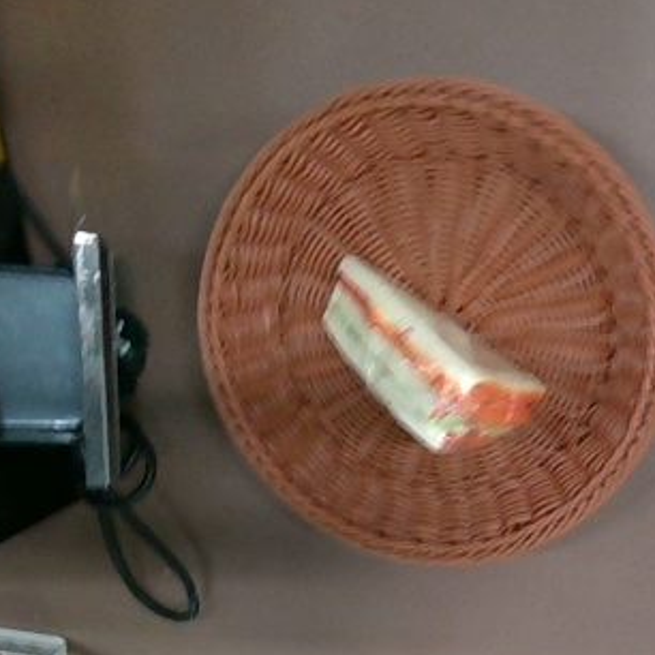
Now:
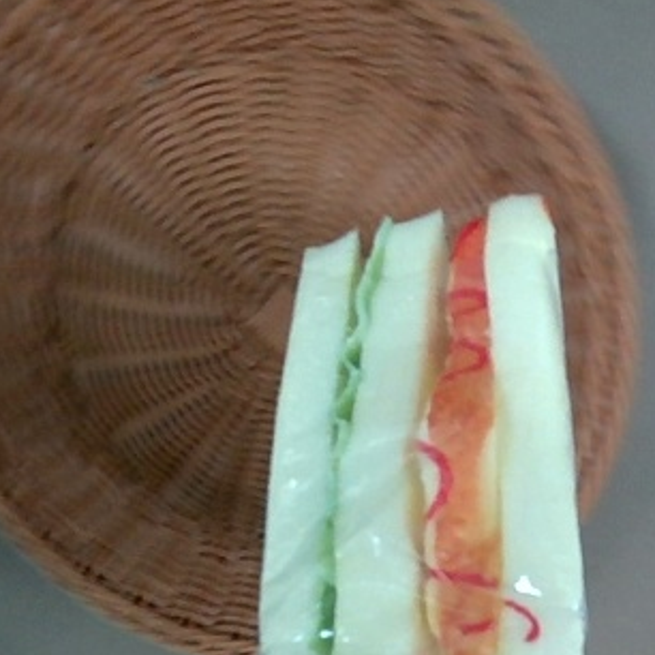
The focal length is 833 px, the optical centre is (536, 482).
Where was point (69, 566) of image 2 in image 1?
[371, 535]
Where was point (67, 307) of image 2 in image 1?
[305, 381]
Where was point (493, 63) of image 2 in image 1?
[508, 117]
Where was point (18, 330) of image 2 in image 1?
[284, 407]
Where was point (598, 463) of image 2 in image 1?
out of view
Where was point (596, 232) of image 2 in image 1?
[608, 186]
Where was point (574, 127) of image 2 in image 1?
[570, 131]
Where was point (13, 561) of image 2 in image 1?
[323, 568]
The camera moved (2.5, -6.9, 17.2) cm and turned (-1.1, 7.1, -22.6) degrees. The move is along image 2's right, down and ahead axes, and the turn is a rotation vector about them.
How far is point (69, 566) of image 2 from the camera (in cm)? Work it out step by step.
Same point in image 1: (371, 535)
Lens distortion: small
Corrected for the turn = (371, 535) rotated by (1.1, -7.1, 22.6) degrees = (258, 431)
Disparity in x = 258 - 69 = 189 px
Pixels from centre = 258 - 536 = -278 px
Depth = (focal length × move right - pixels from centre × move ahead) / disparity = (833 × 2.5 - (-278) × 17.2) / 189 = (2082.5 - (-4781.6)) / 189 = 6864.1 / 189 = 36.3 cm
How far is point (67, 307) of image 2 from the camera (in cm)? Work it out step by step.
Same point in image 1: (305, 381)
Lens distortion: small
Corrected for the turn = (305, 381) rotated by (1.1, -7.1, 22.6) degrees = (254, 255)
Disparity in x = 254 - 67 = 187 px
Pixels from centre = 254 - 536 = -282 px
Depth = (focal length × move right - pixels from centre × move ahead) / disparity = (833 × 2.5 - (-282) × 17.2) / 187 = (2082.5 - (-4850.4)) / 187 = 6932.9 / 187 = 37.1 cm
